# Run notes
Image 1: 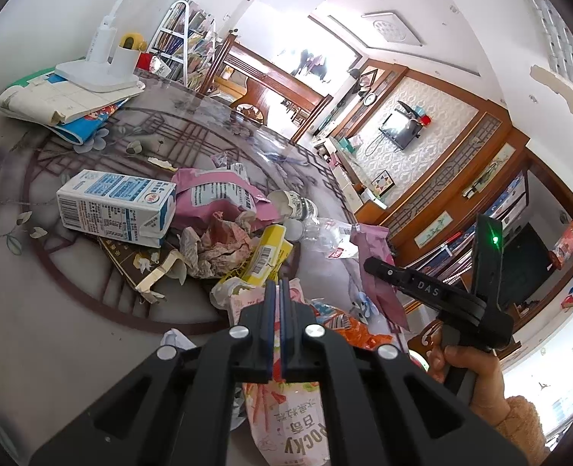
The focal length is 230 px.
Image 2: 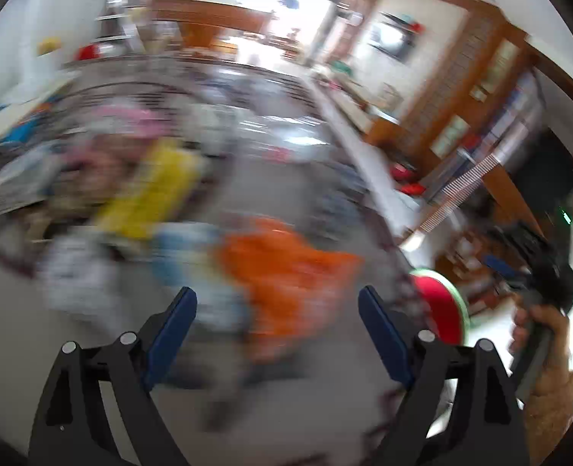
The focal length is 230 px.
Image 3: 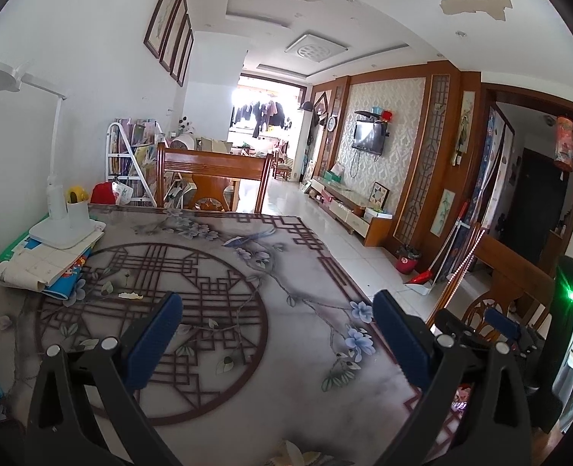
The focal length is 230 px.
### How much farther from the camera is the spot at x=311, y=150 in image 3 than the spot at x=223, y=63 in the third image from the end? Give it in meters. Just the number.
4.291

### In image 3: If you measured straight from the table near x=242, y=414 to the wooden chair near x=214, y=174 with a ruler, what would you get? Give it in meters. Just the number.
0.712

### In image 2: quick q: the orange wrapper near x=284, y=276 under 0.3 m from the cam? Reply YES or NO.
YES

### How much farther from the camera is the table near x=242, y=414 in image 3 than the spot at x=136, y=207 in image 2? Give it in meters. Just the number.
0.044

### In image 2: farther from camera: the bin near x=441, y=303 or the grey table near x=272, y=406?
bin

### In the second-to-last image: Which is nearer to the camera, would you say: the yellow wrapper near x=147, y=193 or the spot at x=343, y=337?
yellow wrapper near x=147, y=193

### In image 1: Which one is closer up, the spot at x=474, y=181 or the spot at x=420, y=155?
spot at x=474, y=181

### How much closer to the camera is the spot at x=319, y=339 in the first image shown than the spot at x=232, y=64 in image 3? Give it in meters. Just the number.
2.722

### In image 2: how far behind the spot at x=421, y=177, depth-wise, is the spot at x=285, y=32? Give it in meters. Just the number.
1.544

